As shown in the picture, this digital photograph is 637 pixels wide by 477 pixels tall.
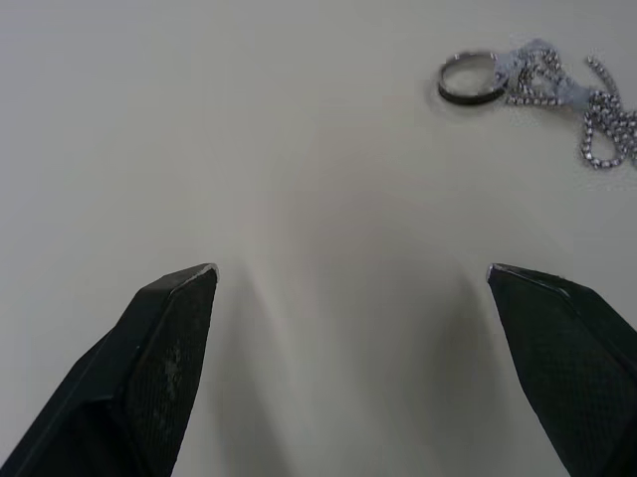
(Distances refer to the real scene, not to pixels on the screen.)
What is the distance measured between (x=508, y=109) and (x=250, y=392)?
132 millimetres

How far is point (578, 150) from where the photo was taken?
13.3 centimetres

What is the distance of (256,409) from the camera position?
0.115 meters

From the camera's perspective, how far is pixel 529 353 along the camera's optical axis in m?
0.081

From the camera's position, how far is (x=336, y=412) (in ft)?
0.367

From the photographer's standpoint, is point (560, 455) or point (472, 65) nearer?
point (560, 455)

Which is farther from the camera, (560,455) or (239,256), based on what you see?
(239,256)

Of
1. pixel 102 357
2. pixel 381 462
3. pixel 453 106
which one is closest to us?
pixel 102 357

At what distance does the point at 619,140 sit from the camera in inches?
4.97

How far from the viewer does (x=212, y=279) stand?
99 millimetres

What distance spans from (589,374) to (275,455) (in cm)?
8.3

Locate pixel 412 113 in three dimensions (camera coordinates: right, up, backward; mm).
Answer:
(35, 47, -147)

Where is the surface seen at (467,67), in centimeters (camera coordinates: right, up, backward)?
(5.6, 6.4, -14.7)

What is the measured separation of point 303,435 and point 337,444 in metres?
0.010

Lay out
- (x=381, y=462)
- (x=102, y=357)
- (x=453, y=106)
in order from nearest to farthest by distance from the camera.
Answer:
(x=102, y=357)
(x=381, y=462)
(x=453, y=106)

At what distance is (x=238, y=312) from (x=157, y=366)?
64 mm

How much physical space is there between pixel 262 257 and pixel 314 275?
1.9cm

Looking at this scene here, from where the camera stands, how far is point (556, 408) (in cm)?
7.2

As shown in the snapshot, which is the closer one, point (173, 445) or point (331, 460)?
point (173, 445)

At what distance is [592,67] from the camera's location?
5.60 inches

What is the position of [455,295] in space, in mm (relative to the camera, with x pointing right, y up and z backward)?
(41, -17, -117)

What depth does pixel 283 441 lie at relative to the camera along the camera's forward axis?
0.111 m
